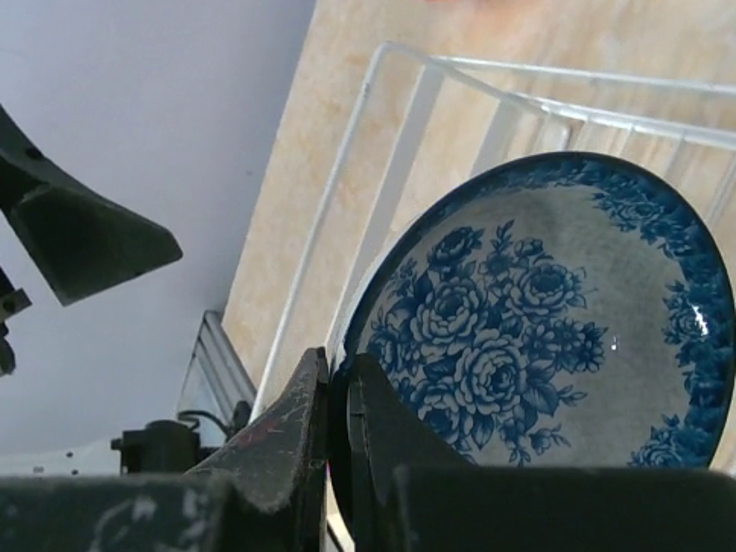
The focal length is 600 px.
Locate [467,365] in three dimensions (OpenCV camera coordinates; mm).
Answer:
(26, 23, 153)

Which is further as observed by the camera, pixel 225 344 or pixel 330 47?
pixel 225 344

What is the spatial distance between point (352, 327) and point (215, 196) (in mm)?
721

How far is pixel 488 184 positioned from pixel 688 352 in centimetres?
7.3

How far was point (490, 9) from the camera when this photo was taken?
433mm

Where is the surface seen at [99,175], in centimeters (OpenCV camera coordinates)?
(-33.3, -12.4, 73.3)

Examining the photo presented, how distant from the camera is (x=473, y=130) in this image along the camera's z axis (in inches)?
16.93

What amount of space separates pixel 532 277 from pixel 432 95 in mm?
178

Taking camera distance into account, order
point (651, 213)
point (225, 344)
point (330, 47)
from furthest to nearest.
point (225, 344) → point (330, 47) → point (651, 213)

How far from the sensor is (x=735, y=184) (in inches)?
10.65

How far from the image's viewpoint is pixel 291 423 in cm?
9.6

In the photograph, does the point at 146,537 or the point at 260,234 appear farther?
the point at 260,234

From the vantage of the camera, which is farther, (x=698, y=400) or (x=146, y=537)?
(x=698, y=400)

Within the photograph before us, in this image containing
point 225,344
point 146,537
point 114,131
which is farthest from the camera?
point 225,344

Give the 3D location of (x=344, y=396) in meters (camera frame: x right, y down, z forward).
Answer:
(-0.004, 0.023, 0.112)

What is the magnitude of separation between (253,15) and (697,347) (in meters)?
0.711

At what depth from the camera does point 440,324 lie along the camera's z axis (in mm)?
148

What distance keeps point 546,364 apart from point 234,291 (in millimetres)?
665

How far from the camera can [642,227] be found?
0.152m

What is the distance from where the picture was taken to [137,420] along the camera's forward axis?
0.894 m

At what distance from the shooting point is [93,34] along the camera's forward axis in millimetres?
669

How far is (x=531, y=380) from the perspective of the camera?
159 millimetres

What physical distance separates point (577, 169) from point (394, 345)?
2.39 inches
